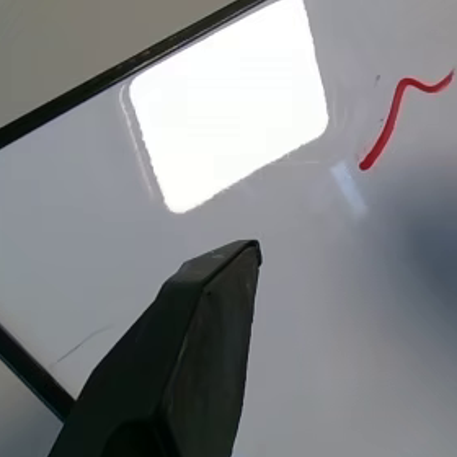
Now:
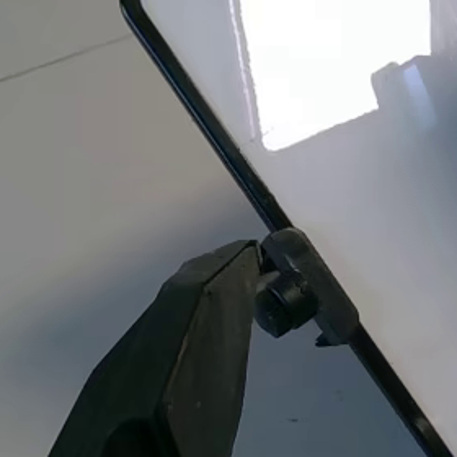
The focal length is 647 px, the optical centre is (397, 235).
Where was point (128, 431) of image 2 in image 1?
on the gripper
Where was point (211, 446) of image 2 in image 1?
on the gripper
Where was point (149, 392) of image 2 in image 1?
on the gripper
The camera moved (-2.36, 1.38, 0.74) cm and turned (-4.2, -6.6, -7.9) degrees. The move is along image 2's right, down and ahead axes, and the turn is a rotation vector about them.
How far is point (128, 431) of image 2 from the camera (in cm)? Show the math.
In image 1: it moves with the camera, so can't triangulate
Estimated depth ~ 7.3 cm
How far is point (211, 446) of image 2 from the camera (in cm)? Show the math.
In image 1: it moves with the camera, so can't triangulate
Estimated depth ~ 9.1 cm
